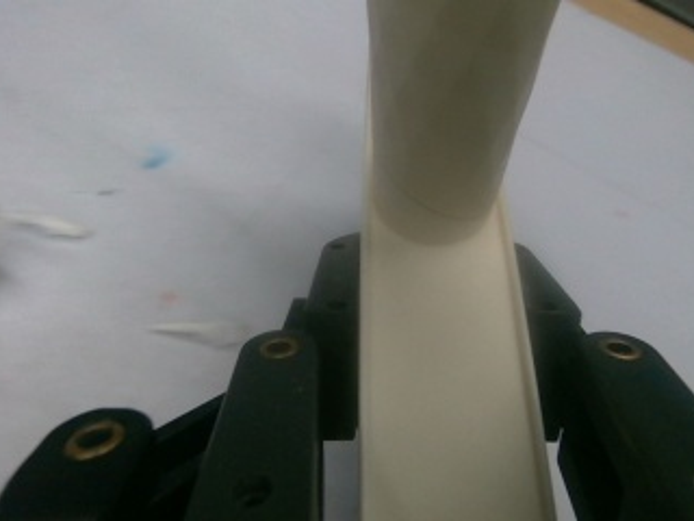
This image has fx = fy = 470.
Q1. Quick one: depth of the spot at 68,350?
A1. The camera is 5.8 inches from the spot at 68,350.

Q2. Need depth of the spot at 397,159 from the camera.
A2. It's roughly 3.2 inches from the lens.

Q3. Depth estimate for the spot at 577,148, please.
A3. The depth is 9.2 inches.

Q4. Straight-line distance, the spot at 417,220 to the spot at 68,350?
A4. My estimate is 4.7 inches.

